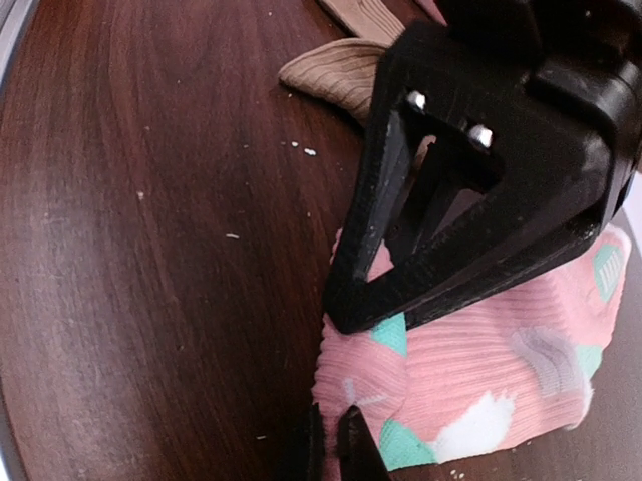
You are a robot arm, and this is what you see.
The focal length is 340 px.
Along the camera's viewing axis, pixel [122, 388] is 77 mm out.
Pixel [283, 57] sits 155 mm from the camera.
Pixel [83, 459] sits 63 mm from the camera.
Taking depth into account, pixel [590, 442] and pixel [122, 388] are 283 mm apart.
